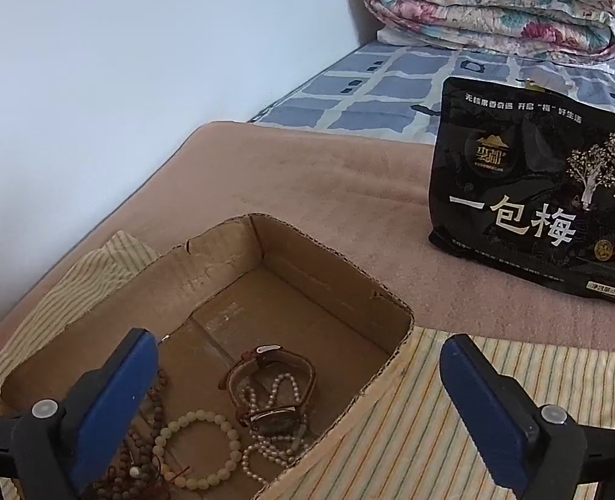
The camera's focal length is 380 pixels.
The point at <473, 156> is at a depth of 272 mm.
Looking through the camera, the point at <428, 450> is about 202 mm away.
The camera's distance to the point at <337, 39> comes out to 878 mm.
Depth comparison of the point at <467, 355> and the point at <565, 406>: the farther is the point at <565, 406>.
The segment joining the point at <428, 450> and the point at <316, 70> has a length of 836 mm.
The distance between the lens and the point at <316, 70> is 826 mm.
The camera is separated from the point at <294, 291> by 307 mm.
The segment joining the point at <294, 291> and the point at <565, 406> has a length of 230 mm.
